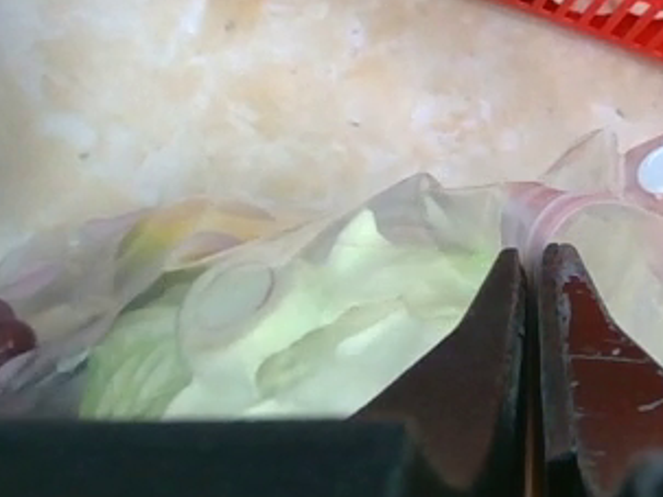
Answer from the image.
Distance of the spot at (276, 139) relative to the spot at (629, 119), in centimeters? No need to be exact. Approx. 20 cm.
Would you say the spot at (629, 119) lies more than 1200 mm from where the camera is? No.
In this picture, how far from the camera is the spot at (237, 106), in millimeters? Approx. 494 mm.
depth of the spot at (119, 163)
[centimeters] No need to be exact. Approx. 47 cm.
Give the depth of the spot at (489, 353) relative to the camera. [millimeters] Approx. 100 mm.
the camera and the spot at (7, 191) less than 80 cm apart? Yes.
